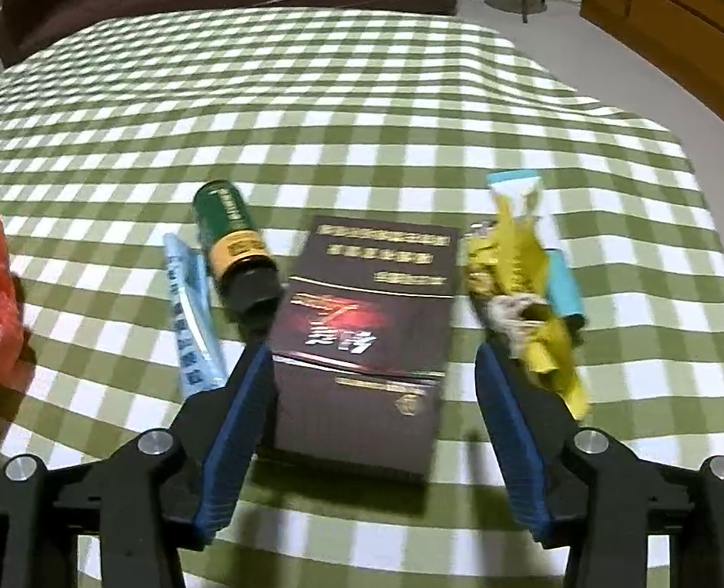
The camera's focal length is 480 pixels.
- What's the range from the camera to the dark box located at (364, 345)?
- 142 mm.
- depth of the spot at (440, 41) relative to the spot at (606, 356), how much more
- 197 mm.
- What's nearer the camera in this picture, the spot at (113, 485) or the spot at (677, 362)?
- The spot at (113, 485).
- What's the distance to the spot at (35, 57) from the camera position?
- 457 mm.
- Estimate depth: the spot at (118, 55).
- 404 mm.
